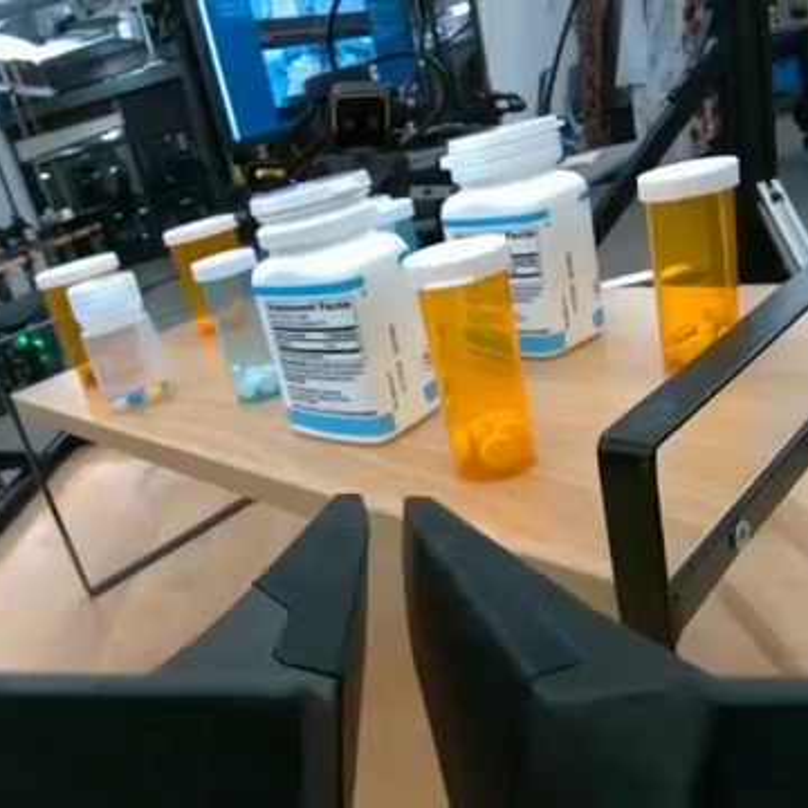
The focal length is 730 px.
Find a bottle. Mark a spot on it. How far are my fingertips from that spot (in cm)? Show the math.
Where the fingertips would meet: pixel (378, 538), depth ≈ 11.0 cm
Bottle: pixel (521, 200), depth ≈ 25.7 cm
Forward = object depth - fingertip depth = 25.7 - 11.0 = 14.7 cm
Right of the fingertips ≈ 6.4 cm
Down from the fingertips ≈ -9.3 cm
Distance = √(forward² + right² + down²) = √(14.7² + 6.4² + (-9.3)²) = 18.5 cm
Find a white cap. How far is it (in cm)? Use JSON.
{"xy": [705, 176], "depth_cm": 20.6}
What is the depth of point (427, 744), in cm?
30.9
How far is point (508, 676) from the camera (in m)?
0.065
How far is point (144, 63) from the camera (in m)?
4.912
